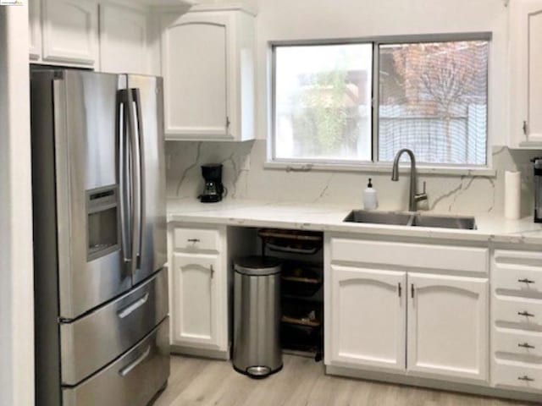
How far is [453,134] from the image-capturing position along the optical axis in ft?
12.3

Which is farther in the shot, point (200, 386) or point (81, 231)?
point (200, 386)

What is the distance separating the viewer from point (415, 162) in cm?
370

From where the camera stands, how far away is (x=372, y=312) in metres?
3.28

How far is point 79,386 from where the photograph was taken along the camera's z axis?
8.14 feet

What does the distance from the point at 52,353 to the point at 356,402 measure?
60.6 inches

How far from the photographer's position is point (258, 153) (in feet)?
13.3

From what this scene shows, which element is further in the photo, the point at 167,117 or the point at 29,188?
the point at 167,117

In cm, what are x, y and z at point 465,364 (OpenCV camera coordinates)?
(99, 83, 316)

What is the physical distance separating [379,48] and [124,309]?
2.21 meters

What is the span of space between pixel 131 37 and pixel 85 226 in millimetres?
1619

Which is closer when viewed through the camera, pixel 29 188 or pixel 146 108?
pixel 29 188

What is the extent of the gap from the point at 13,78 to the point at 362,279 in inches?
77.5

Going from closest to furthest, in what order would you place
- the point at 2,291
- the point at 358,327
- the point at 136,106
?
1. the point at 2,291
2. the point at 136,106
3. the point at 358,327

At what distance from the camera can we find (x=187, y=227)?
3.56 meters

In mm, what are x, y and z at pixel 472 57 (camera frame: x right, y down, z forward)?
(1189, -864, 3646)

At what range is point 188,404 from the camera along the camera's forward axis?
3.12 m

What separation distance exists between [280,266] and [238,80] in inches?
45.0

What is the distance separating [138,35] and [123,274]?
1.68 meters

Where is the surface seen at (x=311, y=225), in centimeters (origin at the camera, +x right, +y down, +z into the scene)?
(22, 12, 331)

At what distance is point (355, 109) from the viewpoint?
3.91m

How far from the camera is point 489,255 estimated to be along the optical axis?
3047 millimetres

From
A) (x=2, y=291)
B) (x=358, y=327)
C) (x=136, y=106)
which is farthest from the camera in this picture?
(x=358, y=327)
